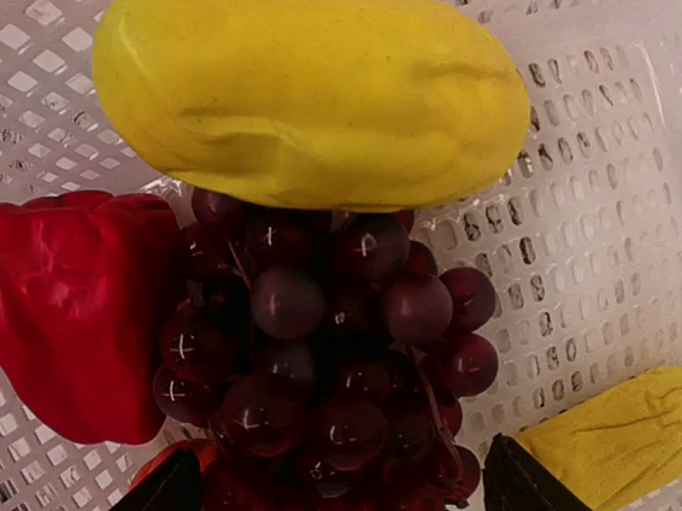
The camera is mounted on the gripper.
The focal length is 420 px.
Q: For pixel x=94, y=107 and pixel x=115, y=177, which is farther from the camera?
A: It's pixel x=115, y=177.
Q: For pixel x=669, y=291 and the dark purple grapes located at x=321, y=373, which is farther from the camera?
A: It's pixel x=669, y=291.
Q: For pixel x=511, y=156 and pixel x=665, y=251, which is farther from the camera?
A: It's pixel x=665, y=251.
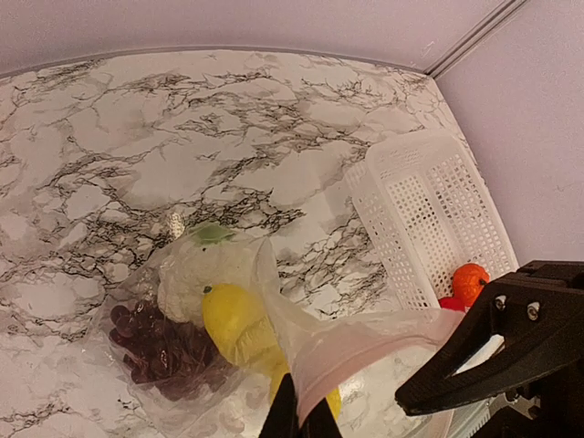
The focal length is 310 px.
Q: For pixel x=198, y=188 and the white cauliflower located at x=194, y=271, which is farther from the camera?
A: It's pixel x=198, y=188.
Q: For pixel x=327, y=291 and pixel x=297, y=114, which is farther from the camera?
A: It's pixel x=297, y=114.
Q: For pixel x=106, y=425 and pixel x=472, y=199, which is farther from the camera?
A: It's pixel x=472, y=199.
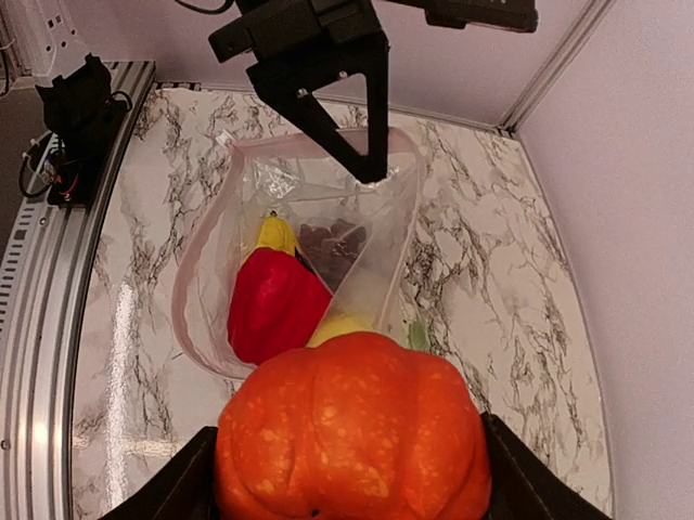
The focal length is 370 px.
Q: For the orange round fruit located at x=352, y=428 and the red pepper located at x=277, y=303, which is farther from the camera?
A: It's the red pepper.
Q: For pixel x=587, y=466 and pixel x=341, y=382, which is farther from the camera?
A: It's pixel x=587, y=466.
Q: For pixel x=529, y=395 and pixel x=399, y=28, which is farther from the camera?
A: It's pixel x=399, y=28.
